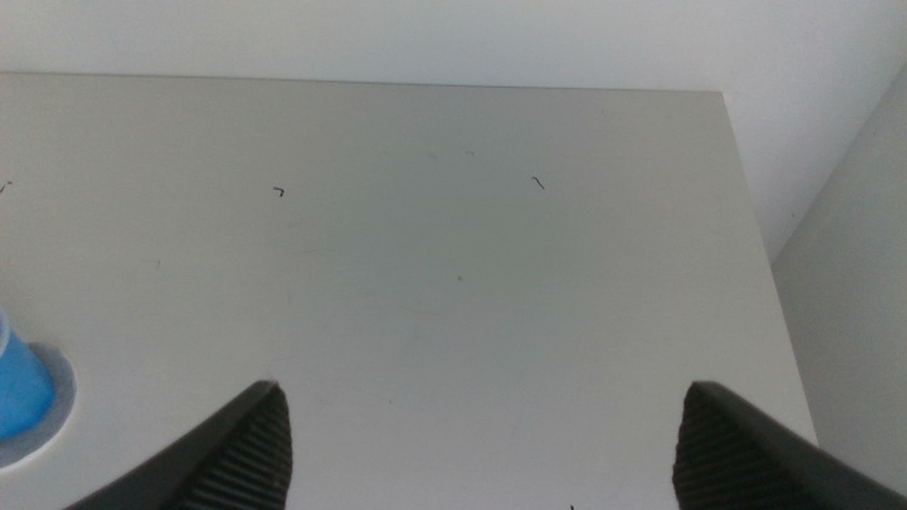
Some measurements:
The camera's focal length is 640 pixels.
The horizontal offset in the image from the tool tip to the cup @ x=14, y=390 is 27 cm left.
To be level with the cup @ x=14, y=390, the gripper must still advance 23 cm.
